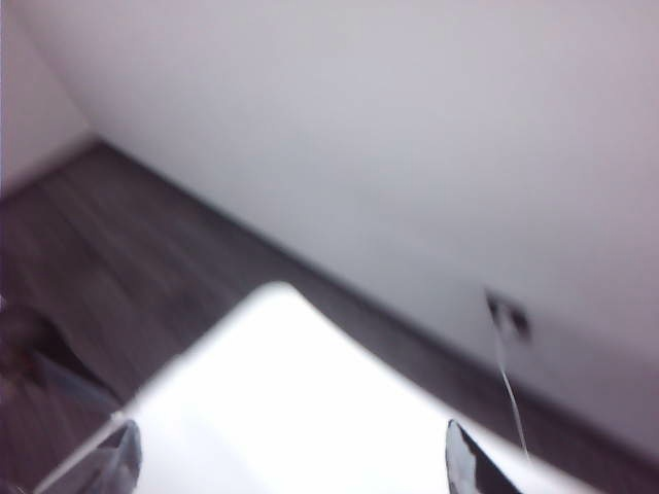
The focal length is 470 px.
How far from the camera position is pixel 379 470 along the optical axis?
51.3cm

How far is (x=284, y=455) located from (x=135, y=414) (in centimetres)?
24.8

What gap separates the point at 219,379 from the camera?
667mm

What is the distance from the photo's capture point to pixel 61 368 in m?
0.35

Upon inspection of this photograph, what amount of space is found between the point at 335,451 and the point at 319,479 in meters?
0.03

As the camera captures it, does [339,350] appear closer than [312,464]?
No

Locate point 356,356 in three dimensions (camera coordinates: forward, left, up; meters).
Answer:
(0.630, -0.029, -0.150)

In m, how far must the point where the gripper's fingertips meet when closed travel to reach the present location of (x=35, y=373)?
0.35

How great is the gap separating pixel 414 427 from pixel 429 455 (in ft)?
0.12

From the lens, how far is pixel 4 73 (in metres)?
1.56

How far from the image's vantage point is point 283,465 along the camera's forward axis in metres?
0.55

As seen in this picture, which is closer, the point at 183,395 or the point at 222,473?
the point at 222,473

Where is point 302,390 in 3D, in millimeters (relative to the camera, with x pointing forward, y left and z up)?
(615, 44, -190)

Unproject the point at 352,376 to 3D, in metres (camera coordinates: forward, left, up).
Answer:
(0.610, -0.022, -0.170)

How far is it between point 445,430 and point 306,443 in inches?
6.45

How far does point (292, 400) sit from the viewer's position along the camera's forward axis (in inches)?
23.91

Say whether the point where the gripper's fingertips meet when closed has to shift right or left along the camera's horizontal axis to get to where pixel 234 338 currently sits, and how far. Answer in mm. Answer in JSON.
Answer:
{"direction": "left", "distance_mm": 146}

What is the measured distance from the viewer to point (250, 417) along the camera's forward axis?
60.8 cm

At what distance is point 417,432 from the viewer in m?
0.53

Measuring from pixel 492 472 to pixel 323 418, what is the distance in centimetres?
52.7

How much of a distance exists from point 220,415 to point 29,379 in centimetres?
30.2

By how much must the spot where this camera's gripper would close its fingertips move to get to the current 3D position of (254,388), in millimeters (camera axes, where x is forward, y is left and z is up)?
(543, 101, -158)

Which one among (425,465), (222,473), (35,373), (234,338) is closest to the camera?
(35,373)

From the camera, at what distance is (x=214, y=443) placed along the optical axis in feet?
1.95

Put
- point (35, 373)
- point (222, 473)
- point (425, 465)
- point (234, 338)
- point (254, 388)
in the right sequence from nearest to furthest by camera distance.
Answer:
point (35, 373) → point (425, 465) → point (222, 473) → point (254, 388) → point (234, 338)

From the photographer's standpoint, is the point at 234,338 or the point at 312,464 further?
the point at 234,338
